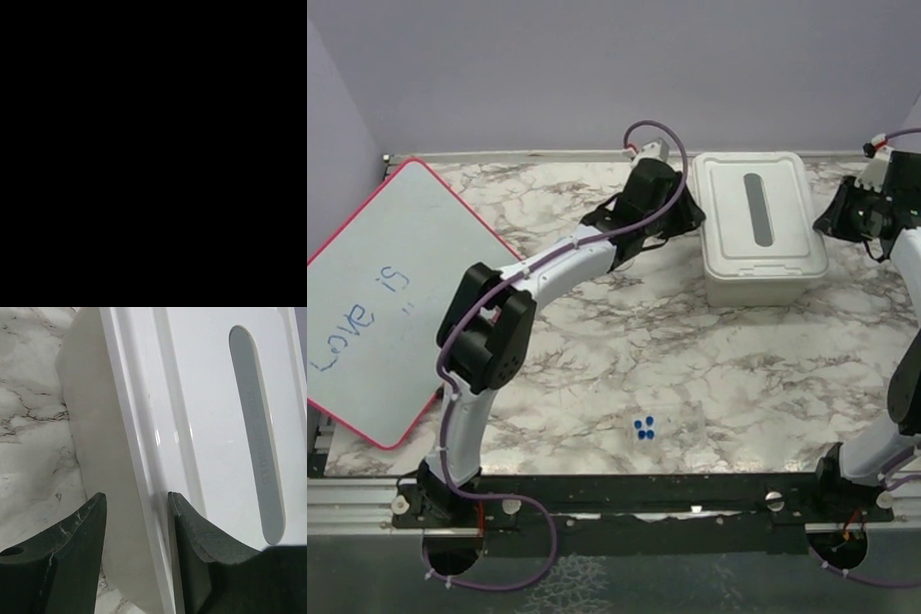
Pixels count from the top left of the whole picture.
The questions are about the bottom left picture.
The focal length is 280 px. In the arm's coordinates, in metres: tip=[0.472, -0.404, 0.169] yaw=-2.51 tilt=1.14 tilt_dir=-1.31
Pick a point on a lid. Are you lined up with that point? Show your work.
Lid: at (198, 403)
Spot straight below the gripper: (48, 500)
Error right in the image ≈ 0.038 m
Error up in the image ≈ 0.059 m
Image right, in the arm's axes = (cos(yaw), sin(yaw)) = (cos(-2.51), sin(-2.51)) = (-0.807, -0.590)
Image up, in the arm's axes = (-sin(yaw), cos(yaw)) = (0.590, -0.807)
Move = error right × image right + error up × image up = 0.038 × (-0.807, -0.590) + 0.059 × (0.590, -0.807) = (0.004, -0.070) m
Goal = tip + move = (0.472, -0.404) + (0.004, -0.070) = (0.476, -0.474) m
Distance to move = √(0.004² + (-0.070)²) = 0.070 m
Lined up (within 0.02 m)? 0.070 ≥ 0.02, so no
